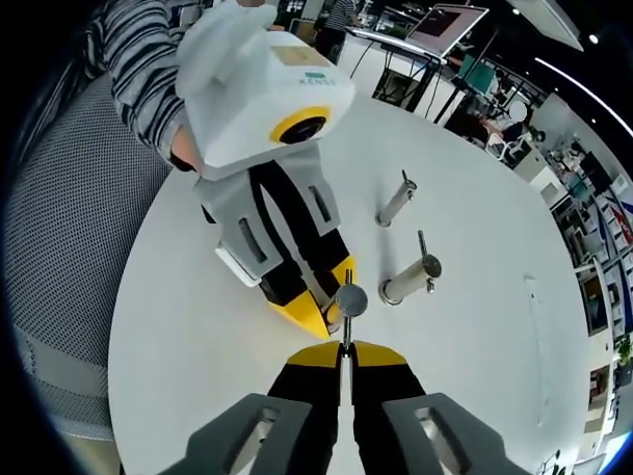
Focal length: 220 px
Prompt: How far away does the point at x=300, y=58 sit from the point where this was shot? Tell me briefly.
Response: Looks like 0.064 m.

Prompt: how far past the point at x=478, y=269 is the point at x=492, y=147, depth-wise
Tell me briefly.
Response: About 1.388 m further away.

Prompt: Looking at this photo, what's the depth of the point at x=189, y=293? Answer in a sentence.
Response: The depth is 0.158 m.

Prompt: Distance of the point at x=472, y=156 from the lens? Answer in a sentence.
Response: The point at x=472, y=156 sits about 0.446 m away.

